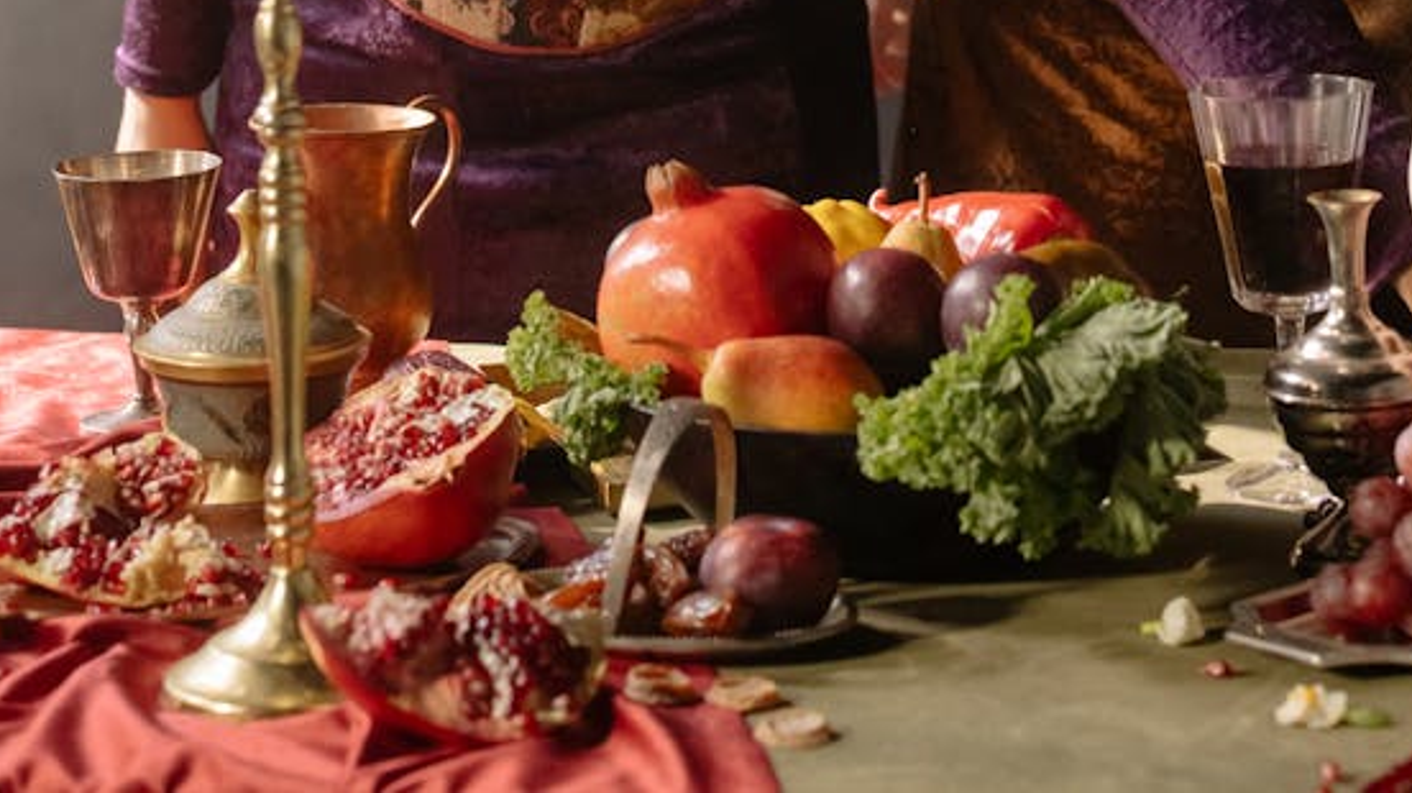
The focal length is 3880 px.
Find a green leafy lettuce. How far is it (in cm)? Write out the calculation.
Pixel: (1057, 420)
Edges: (860, 456), (1223, 392)
Apparent span = √((1223 - 860)² + (456 - 392)²) = 369 px
Physical span ≈ 15.0 cm
Depth = focal length · physical span / apparent span = 3880 · 15.0 / 369 = 157.7 cm
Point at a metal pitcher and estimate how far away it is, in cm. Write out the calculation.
Pixel: (374, 218)
Edges: (369, 103), (379, 377)
Apparent span = √((379 - 369)² + (377 - 103)²) = 274 px
Physical span ≈ 12.7 cm
Depth = focal length · physical span / apparent span = 3880 · 12.7 / 274 = 179.8 cm
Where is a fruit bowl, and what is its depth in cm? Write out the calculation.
Pixel: (835, 500)
Edges: (635, 428), (1019, 566)
Apparent span = √((1019 - 635)² + (566 - 428)²) = 408 px
Physical span ≈ 17.1 cm
Depth = focal length · physical span / apparent span = 3880 · 17.1 / 408 = 162.6 cm
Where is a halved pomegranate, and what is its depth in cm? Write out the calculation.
Pixel: (459, 658)
Edges: (305, 635), (599, 679)
Apparent span = √((599 - 305)² + (679 - 635)²) = 297 px
Physical span ≈ 11.1 cm
Depth = focal length · physical span / apparent span = 3880 · 11.1 / 297 = 145.0 cm
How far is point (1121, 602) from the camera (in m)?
1.60
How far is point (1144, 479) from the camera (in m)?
1.58
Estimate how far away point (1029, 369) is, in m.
1.58
